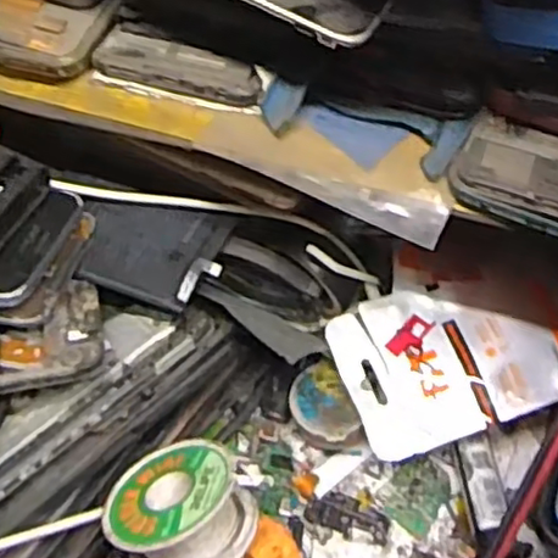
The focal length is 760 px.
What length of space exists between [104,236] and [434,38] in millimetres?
168

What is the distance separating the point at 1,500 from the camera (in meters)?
0.318

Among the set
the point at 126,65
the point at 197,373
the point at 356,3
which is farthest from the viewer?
the point at 197,373

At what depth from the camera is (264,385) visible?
0.386 metres

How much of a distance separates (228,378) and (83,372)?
0.286 ft

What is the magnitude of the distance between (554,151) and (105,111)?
180 millimetres

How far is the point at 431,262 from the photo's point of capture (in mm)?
372

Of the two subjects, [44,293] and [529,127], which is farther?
[44,293]

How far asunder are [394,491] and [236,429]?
81mm

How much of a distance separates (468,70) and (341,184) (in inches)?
2.67

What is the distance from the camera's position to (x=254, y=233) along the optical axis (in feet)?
1.212

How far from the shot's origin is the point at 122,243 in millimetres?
347

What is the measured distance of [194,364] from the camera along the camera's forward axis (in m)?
0.346

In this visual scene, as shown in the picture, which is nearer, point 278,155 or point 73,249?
point 278,155

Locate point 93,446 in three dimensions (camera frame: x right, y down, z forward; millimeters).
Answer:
(-77, 70, 335)

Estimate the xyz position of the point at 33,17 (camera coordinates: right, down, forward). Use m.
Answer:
(-0.098, -0.106, 0.316)

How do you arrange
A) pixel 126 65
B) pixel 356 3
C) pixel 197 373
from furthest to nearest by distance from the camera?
pixel 197 373
pixel 126 65
pixel 356 3

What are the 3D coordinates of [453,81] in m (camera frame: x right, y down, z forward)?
(0.069, -0.078, 0.289)

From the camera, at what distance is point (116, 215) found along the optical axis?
36.0cm

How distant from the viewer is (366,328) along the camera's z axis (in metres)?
0.360

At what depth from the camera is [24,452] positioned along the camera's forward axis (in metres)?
0.312

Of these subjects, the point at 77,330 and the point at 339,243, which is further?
the point at 339,243

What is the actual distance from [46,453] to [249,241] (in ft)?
0.408
